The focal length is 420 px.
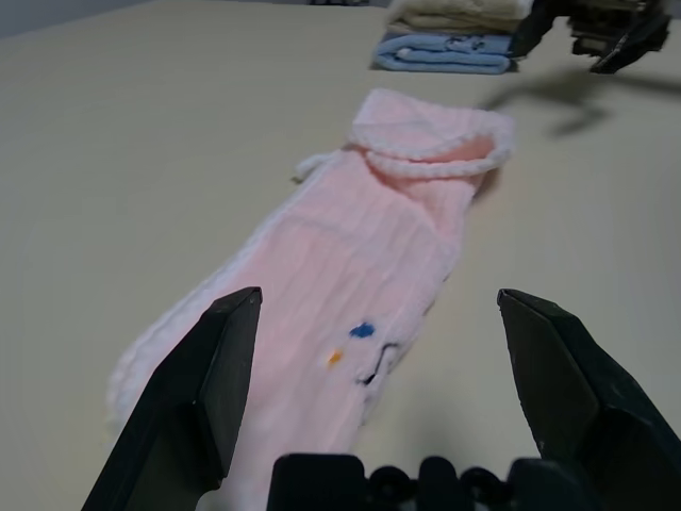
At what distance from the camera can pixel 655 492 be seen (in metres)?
0.065

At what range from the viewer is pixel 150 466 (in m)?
0.065

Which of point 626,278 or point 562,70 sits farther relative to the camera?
point 562,70

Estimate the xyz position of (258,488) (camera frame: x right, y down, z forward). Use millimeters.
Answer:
(-30, 82, 150)

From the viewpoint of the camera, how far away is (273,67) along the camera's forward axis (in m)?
0.559

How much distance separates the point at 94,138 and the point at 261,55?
0.292 m

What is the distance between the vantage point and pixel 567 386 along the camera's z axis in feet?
0.276

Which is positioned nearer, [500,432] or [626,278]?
[500,432]

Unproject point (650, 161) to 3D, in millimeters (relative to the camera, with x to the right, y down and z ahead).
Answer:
(240, -77, 324)

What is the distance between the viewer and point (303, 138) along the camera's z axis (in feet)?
1.261

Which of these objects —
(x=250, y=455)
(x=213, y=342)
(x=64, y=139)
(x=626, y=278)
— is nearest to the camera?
(x=213, y=342)

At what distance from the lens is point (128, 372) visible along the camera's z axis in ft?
0.637

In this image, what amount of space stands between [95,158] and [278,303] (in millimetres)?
279

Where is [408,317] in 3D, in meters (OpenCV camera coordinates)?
(0.032, 0.027, 0.200)

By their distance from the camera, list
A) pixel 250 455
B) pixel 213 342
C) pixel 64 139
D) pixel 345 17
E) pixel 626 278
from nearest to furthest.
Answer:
pixel 213 342, pixel 250 455, pixel 626 278, pixel 64 139, pixel 345 17

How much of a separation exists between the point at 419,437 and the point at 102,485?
132 mm

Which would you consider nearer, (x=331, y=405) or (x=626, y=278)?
(x=331, y=405)

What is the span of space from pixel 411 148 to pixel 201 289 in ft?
0.560

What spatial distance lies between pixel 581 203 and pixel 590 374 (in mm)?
245

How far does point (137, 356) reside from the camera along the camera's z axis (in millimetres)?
198

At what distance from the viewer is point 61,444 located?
174 mm

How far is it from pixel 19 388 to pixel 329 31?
0.680 meters

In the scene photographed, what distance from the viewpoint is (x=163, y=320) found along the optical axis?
0.709ft
